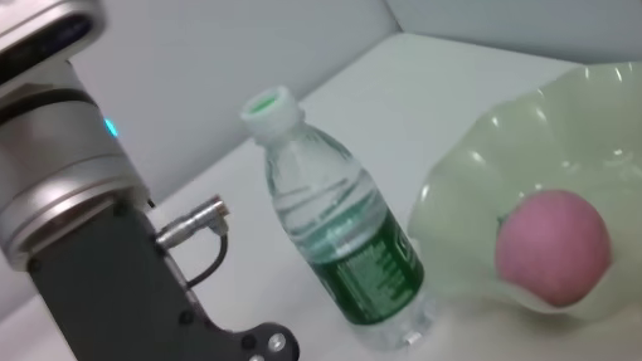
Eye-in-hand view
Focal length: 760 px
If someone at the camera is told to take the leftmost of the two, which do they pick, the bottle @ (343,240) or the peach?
The bottle.
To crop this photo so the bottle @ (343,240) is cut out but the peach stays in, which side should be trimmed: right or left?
Left.
